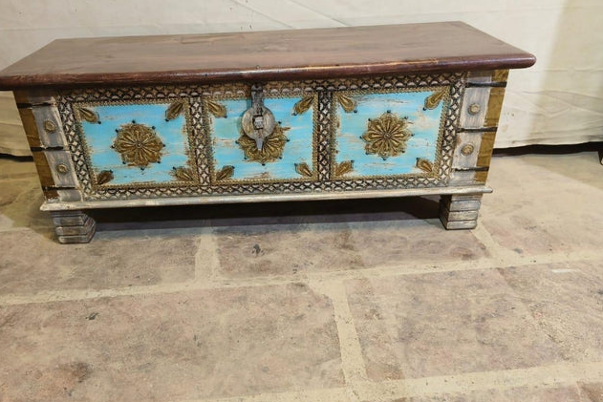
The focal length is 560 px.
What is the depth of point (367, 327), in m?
1.075
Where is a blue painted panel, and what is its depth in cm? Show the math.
Location: (375, 110)
Endpoints: (335, 146), (441, 118)
Apparent span = √((441 − 335)² + (146 − 118)²) = 110 px
Actual span ≈ 23.5 cm
Distance = focal length × actual span / apparent span = 560 × 23.5 / 110 = 119.6 cm
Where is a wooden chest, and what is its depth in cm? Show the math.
Location: (263, 117)
Endpoints: (26, 129), (500, 106)
Apparent span = √((500 − 26)² + (129 − 106)²) = 475 px
Actual span ≈ 103.1 cm
Distance = focal length × actual span / apparent span = 560 × 103.1 / 475 = 121.5 cm
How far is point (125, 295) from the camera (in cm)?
118.5
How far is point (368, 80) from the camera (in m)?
1.155
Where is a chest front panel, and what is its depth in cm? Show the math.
Location: (275, 162)
Endpoints: (69, 145), (456, 128)
Apparent span = √((456 − 69)² + (145 − 128)²) = 387 px
Actual span ≈ 84.4 cm
Distance = focal length × actual span / apparent span = 560 × 84.4 / 387 = 122.1 cm
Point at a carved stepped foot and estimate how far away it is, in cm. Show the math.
Location: (74, 226)
Endpoints: (53, 222), (94, 231)
Apparent span = √((94 − 53)² + (231 − 222)²) = 42 px
Actual span ≈ 9.9 cm
Distance = focal length × actual span / apparent span = 560 × 9.9 / 42 = 132.0 cm
